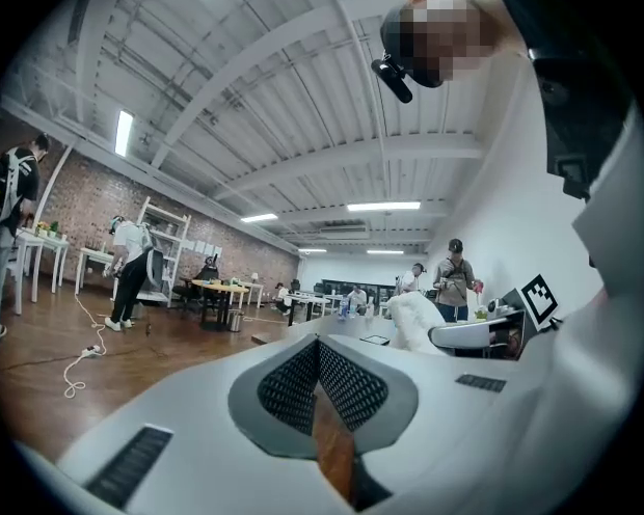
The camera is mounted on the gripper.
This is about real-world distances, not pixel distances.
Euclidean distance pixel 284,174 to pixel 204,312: 2.78 m
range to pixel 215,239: 3.88 m
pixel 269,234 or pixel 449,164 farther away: pixel 269,234
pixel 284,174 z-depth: 2.39 m
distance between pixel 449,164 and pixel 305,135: 2.28 m
